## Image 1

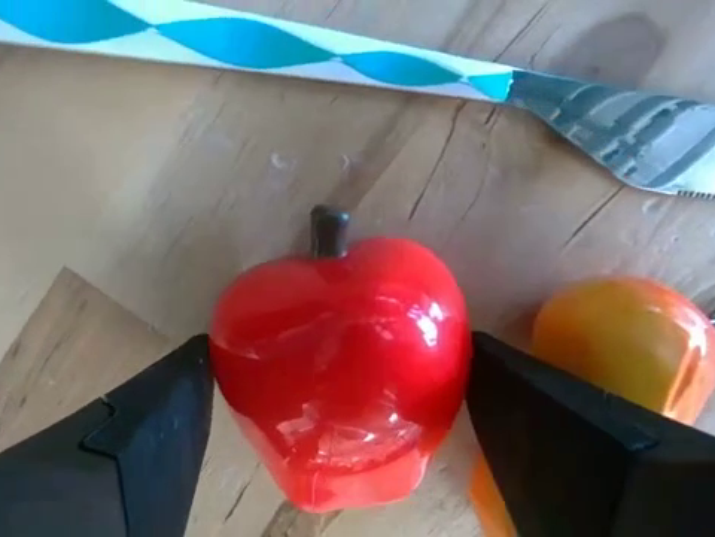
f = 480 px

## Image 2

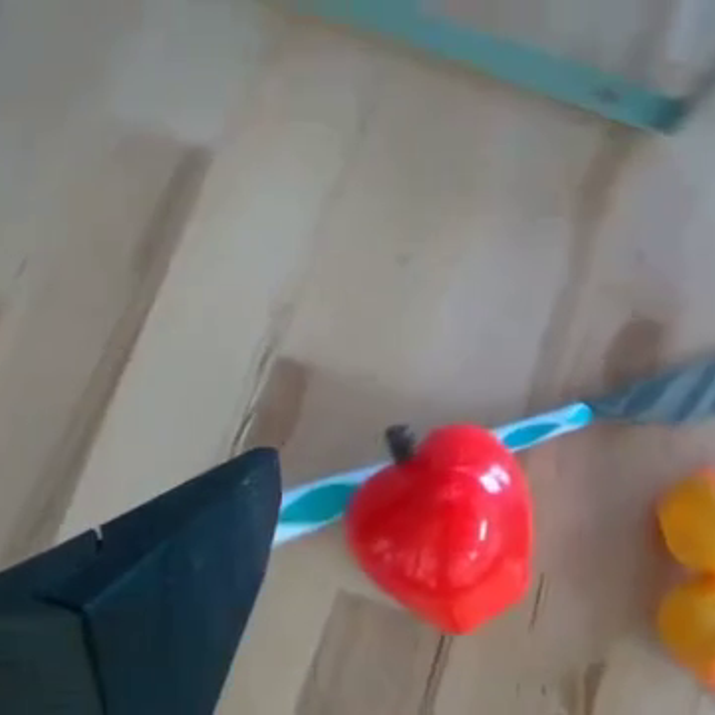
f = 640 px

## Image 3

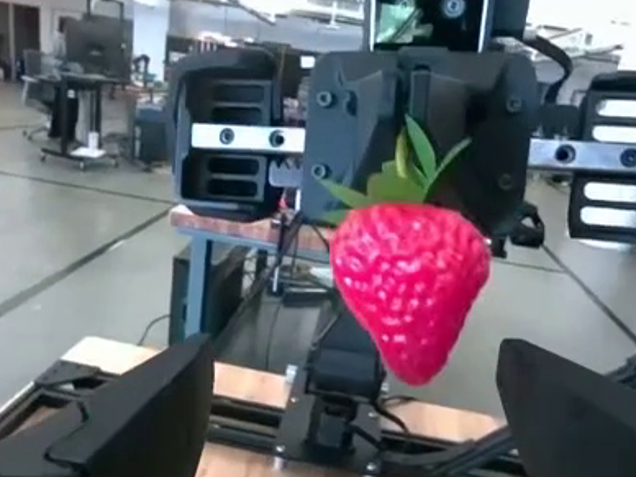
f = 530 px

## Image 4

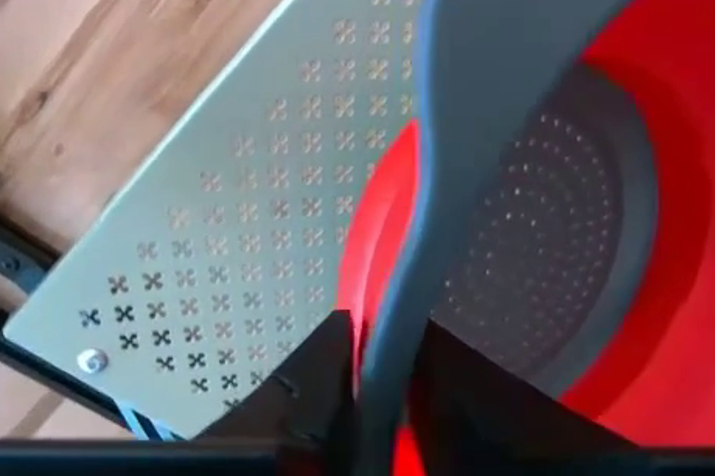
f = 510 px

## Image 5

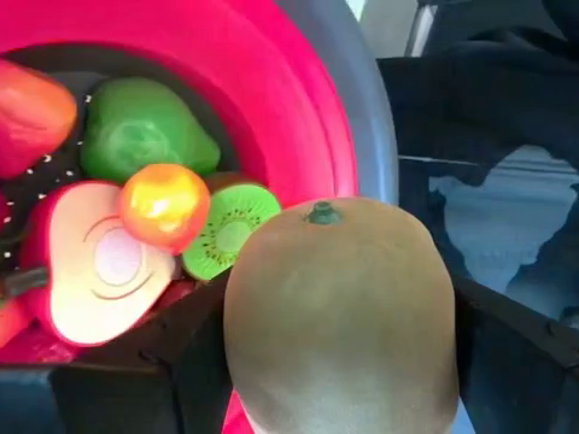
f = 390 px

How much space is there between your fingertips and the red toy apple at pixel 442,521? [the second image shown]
about 75 millimeters
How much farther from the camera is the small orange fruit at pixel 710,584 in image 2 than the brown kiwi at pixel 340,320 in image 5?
112 millimeters
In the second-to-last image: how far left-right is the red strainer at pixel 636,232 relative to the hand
right by 97 millimeters
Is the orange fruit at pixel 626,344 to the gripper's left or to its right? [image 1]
right
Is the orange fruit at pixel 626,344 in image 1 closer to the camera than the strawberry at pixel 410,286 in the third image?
yes
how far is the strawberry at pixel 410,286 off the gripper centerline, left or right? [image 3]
right by 9 millimeters
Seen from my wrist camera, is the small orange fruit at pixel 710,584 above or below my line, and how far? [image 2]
down by 72 millimeters
